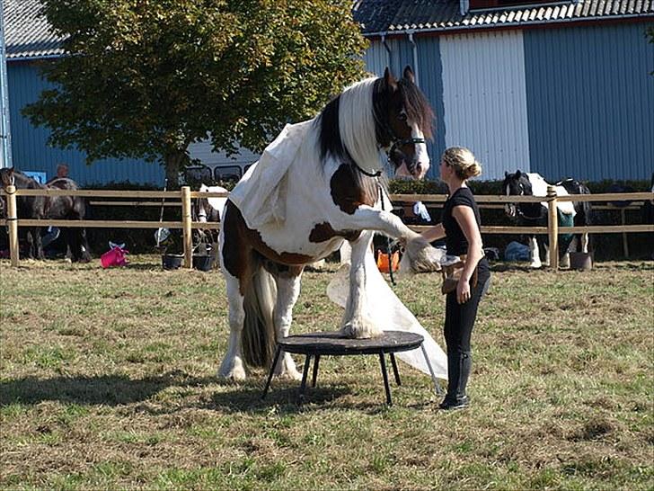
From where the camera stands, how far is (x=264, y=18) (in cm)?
2036

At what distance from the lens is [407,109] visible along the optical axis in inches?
293

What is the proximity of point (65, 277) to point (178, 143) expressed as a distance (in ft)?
18.7

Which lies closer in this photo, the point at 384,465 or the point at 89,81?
the point at 384,465

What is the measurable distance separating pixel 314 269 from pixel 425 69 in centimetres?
1100

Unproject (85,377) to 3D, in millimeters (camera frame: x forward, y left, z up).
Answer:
(8969, 1984, -1083)

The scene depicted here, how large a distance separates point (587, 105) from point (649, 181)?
3881 millimetres

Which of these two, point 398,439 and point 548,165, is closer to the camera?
point 398,439

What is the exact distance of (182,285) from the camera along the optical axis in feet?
50.1

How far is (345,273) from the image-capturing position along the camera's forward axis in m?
8.53

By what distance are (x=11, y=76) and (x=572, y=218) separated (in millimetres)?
18105

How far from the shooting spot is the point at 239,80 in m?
20.4

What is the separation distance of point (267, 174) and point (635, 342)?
13.0 feet

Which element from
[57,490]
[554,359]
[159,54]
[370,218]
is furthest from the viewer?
[159,54]

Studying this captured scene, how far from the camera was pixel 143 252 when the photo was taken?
2183 cm

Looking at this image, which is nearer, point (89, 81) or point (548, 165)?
point (89, 81)

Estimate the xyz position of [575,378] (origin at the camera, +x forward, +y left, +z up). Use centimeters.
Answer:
(826, -188, -100)

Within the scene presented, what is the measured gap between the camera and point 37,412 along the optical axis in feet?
24.7

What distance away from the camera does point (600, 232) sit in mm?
17062

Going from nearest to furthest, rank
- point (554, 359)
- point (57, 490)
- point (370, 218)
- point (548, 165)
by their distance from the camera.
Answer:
point (57, 490), point (370, 218), point (554, 359), point (548, 165)

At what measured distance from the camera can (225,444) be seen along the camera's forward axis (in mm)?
6535

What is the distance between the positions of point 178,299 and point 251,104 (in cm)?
812

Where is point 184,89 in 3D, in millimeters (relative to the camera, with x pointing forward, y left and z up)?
(20562, 2685, 2939)
